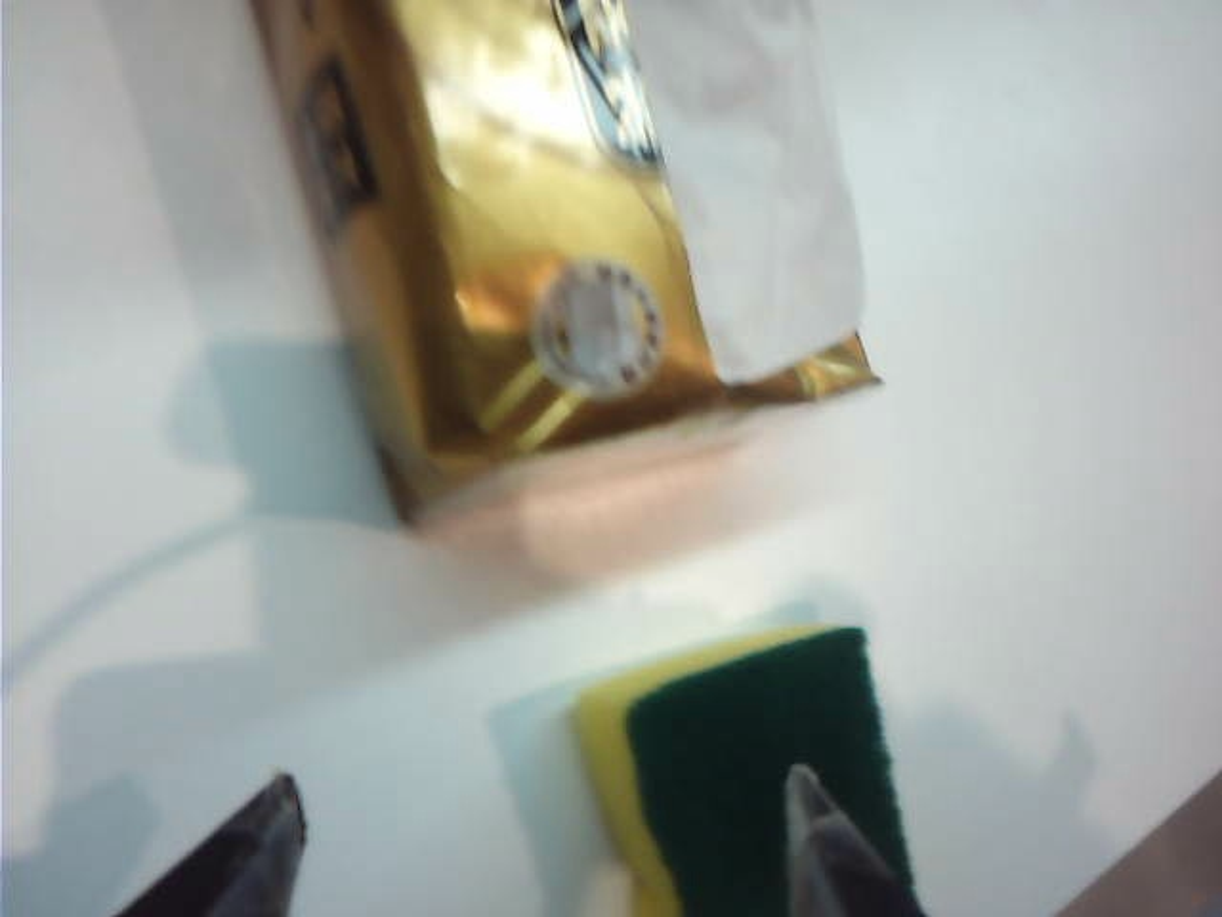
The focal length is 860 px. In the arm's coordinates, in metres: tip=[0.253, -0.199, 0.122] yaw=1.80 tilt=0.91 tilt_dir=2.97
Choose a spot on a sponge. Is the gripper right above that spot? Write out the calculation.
Sponge: pixel (694, 736)
Where the gripper would land: (363, 768)
Gap right in the picture ≈ 0.062 m
Gap up in the picture ≈ 0.007 m
Picture right, in the arm's axes = (cos(yaw), sin(yaw)) = (cos(1.80), sin(1.80)) = (-0.227, 0.974)
Picture up, in the arm's axes = (-sin(yaw), cos(yaw)) = (-0.974, -0.227)
Move = gap right × picture right + gap up × picture up = 0.062 × (-0.227, 0.974) + 0.007 × (-0.974, -0.227) = (-0.021, 0.059) m
New position = tip + move = (0.253, -0.199) + (-0.021, 0.059) = (0.232, -0.140) m
Length of the move = √((-0.021)² + 0.059²) = 0.063 m
Lined up (within 0.02 m)? 0.063 ≥ 0.02, so no
